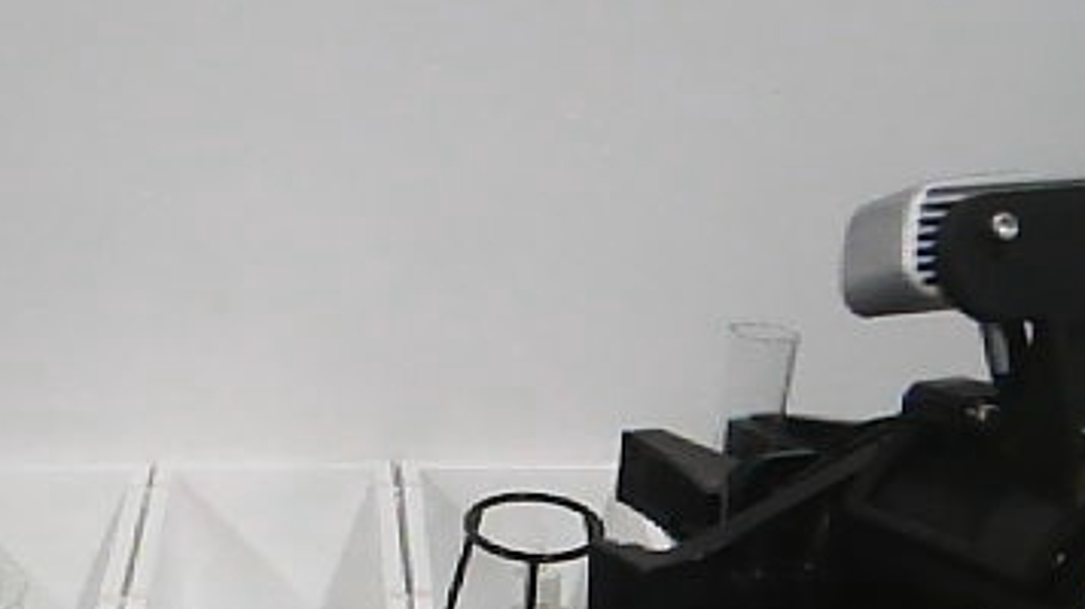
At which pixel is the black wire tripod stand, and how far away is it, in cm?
(476, 540), 98.0 cm
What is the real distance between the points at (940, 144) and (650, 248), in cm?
18.3
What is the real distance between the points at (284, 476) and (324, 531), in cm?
4.6
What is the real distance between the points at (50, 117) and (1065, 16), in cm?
59.5
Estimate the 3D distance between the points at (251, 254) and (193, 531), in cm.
18.9
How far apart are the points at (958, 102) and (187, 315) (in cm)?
48.4
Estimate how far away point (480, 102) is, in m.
0.885
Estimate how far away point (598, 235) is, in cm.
91.8
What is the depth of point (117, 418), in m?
0.966
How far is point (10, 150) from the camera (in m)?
0.892
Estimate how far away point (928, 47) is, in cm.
88.3
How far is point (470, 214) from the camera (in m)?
0.912
